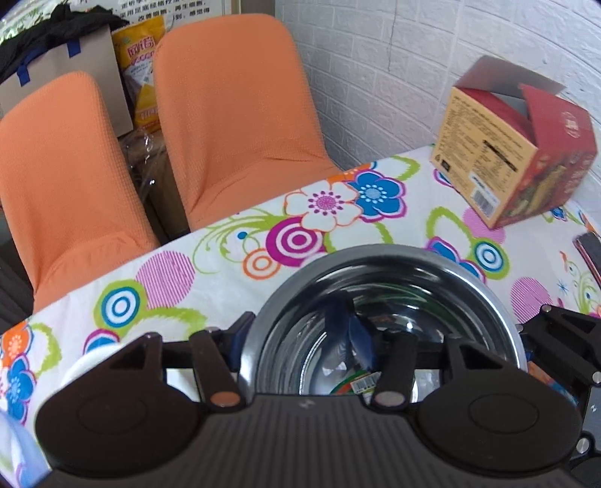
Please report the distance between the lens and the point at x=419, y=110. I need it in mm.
536
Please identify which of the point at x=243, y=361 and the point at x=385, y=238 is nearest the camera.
point at x=243, y=361
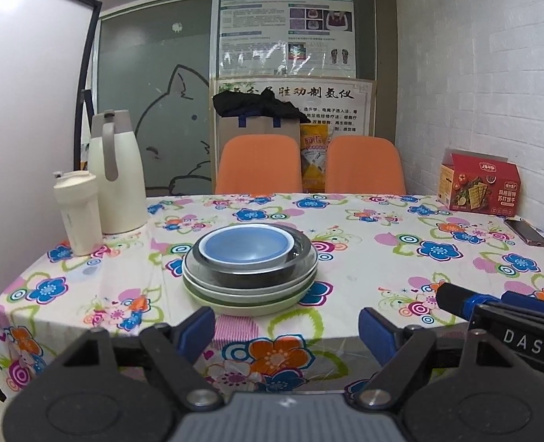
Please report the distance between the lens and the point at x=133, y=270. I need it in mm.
428
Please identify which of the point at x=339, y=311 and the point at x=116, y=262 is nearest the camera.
point at x=339, y=311
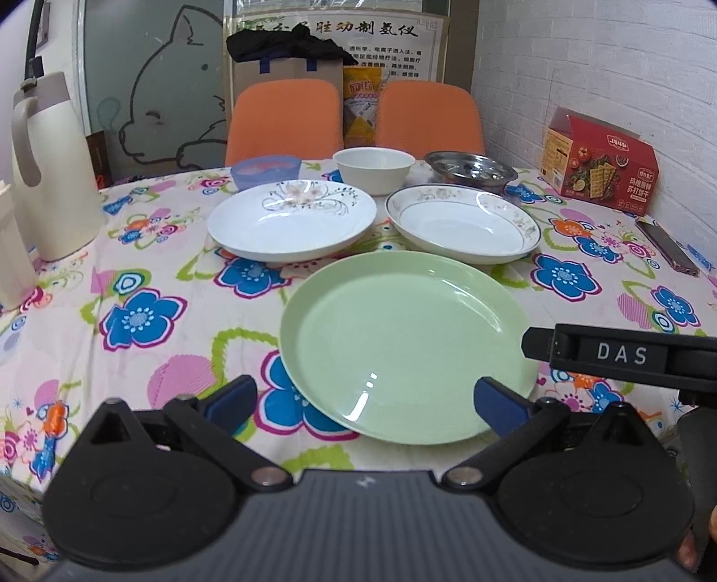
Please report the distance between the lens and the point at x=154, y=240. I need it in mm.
349
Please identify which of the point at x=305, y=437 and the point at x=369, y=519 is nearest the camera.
point at x=369, y=519
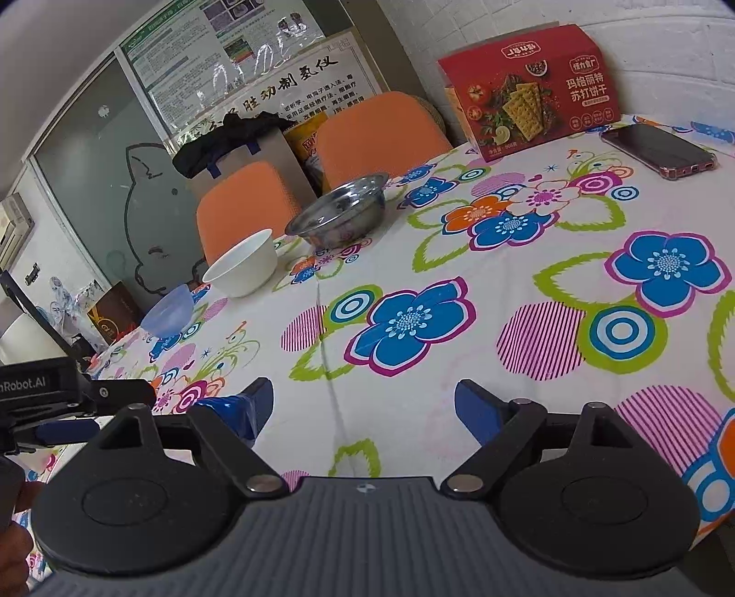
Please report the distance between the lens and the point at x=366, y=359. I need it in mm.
223
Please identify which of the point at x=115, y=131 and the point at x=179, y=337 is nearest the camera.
point at x=179, y=337
